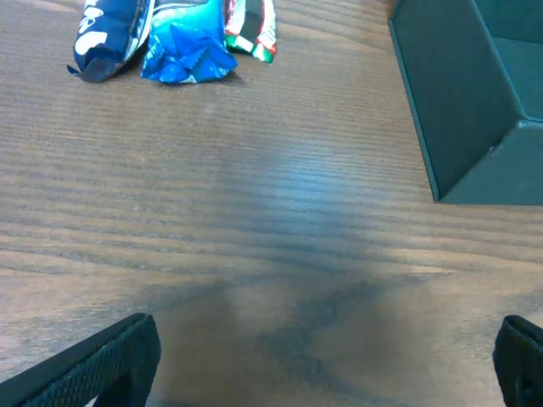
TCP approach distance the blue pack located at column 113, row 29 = 15.7 cm
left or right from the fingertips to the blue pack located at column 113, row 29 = Left
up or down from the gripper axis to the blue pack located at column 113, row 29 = Up
